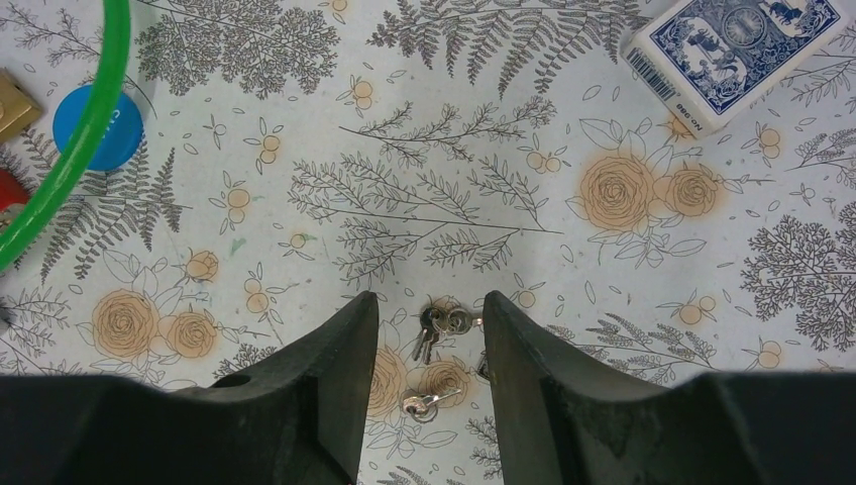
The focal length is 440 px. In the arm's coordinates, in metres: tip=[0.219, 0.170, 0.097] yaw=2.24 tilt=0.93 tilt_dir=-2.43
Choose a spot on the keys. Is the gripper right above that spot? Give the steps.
Keys: at (439, 322)
Where the gripper would land: (441, 289)
Offset right in the picture: about -0.001 m
Offset up in the picture: about -0.019 m
Picture right, in the arm's axes = (cos(yaw), sin(yaw)) = (cos(2.24), sin(2.24)) = (-0.620, 0.784)
Picture up, in the arm's axes = (-sin(yaw), cos(yaw)) = (-0.784, -0.620)
Move = offset right * picture right + offset up * picture up = -0.001 * (-0.620, 0.784) + (-0.019) * (-0.784, -0.620) = (0.016, 0.011) m
Goal = tip + move = (0.219, 0.170) + (0.016, 0.011) = (0.235, 0.181) m
Length of the move = sqrt(0.016^2 + 0.011^2) = 0.019 m
Lined up (within 0.02 m)? 0.019 < 0.02, so yes
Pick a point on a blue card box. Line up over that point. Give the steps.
Blue card box: at (732, 51)
Where the gripper would land: (441, 289)
Offset right in the picture: about 0.152 m
Offset up in the picture: about 0.122 m
Picture right, in the arm's axes = (cos(yaw), sin(yaw)) = (cos(2.24), sin(2.24)) = (-0.620, 0.784)
Picture up, in the arm's axes = (-sin(yaw), cos(yaw)) = (-0.784, -0.620)
Move = offset right * picture right + offset up * picture up = 0.152 * (-0.620, 0.784) + 0.122 * (-0.784, -0.620) = (-0.190, 0.044) m
Goal = tip + move = (0.219, 0.170) + (-0.190, 0.044) = (0.029, 0.214) m
Length of the move = sqrt((-0.190)^2 + 0.044^2) = 0.195 m
Lined up already (within 0.02 m)? 0.195 >= 0.02, so no
